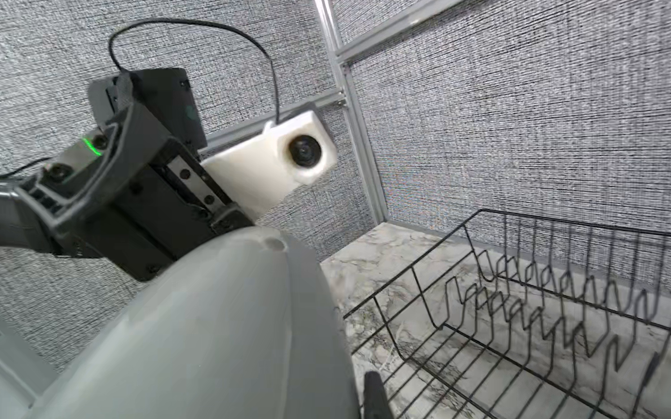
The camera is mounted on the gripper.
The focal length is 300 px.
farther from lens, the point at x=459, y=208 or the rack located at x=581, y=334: the point at x=459, y=208
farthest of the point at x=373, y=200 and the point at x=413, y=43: the point at x=373, y=200
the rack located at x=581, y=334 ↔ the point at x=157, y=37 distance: 38.0 inches
